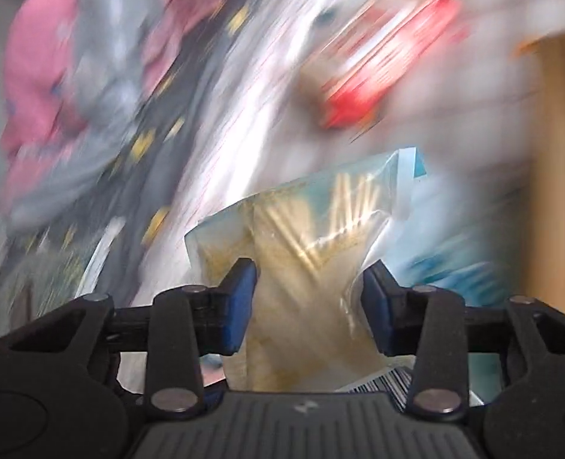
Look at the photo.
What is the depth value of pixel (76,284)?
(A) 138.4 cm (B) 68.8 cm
(B)
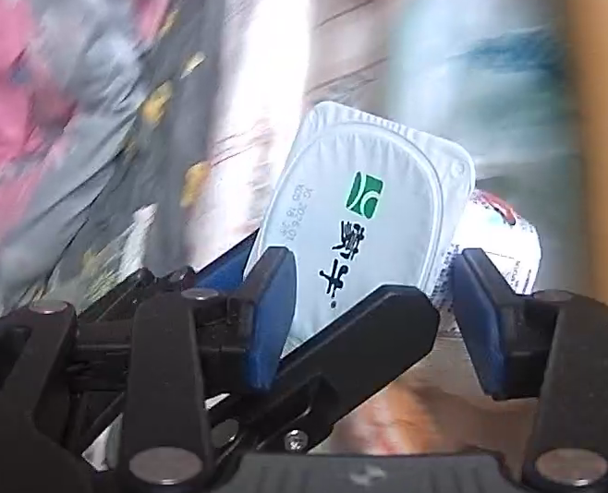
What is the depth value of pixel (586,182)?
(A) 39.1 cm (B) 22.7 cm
(B)
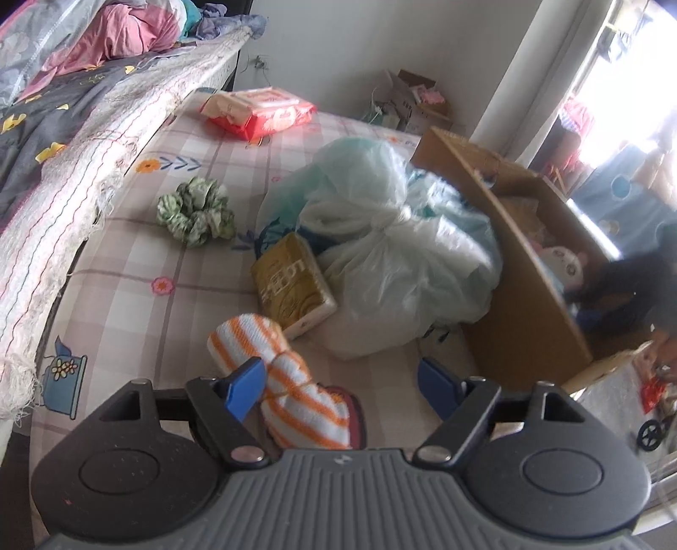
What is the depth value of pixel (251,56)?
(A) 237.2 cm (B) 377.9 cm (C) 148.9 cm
(C)
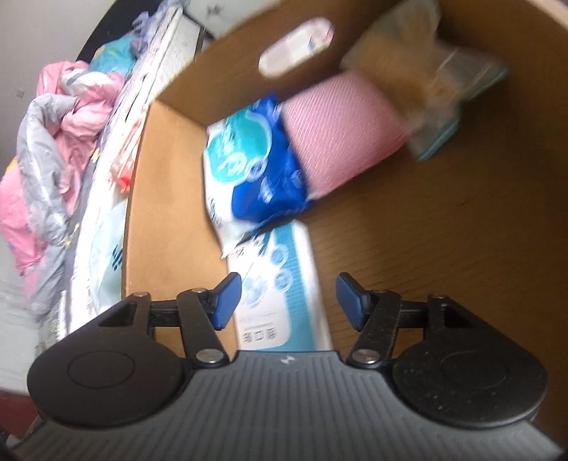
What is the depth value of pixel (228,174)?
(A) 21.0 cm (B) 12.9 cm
(A)
